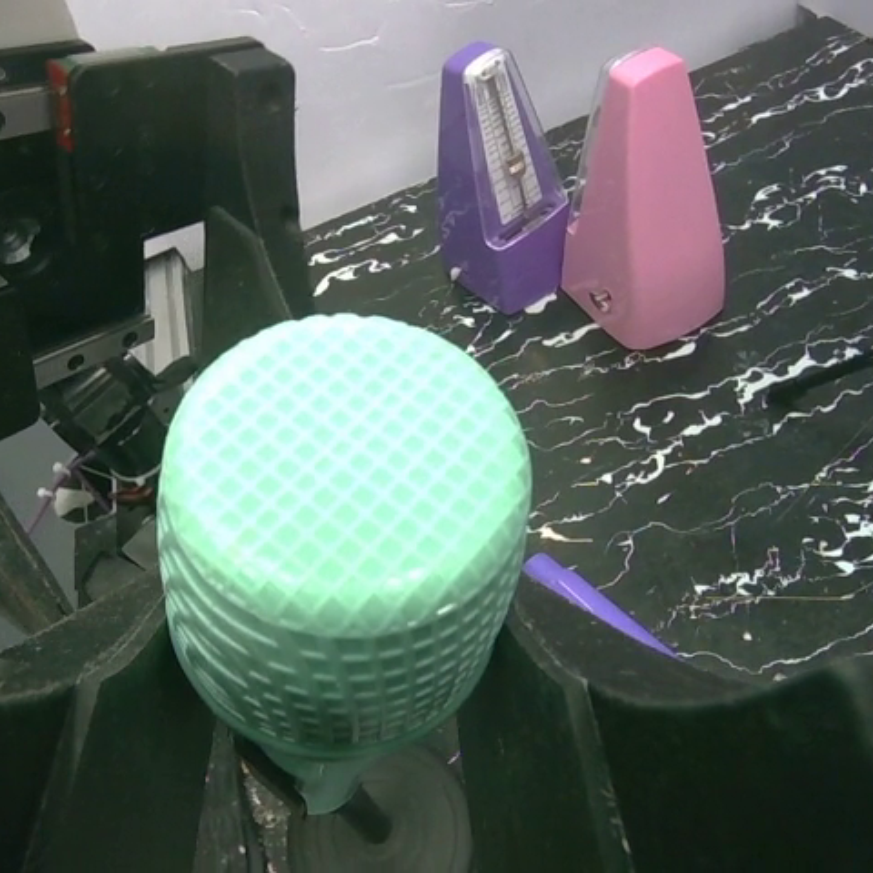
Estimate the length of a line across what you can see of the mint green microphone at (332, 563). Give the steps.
Actual size ≈ 4.3 cm
Opposite edges: (159, 518), (506, 608)
Size in pixels = √((506 − 159)² + (608 − 518)²) = 358 px
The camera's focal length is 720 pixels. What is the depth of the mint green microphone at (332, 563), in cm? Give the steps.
Depth = focal length × actual size / size in pixels = 720 × 4.3 / 358 = 8.6 cm
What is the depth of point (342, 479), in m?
0.084
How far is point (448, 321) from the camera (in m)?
0.641
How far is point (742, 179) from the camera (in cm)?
63.2
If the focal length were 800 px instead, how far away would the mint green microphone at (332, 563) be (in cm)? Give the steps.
Depth = focal length × actual size / size in pixels = 800 × 4.3 / 358 = 9.6 cm
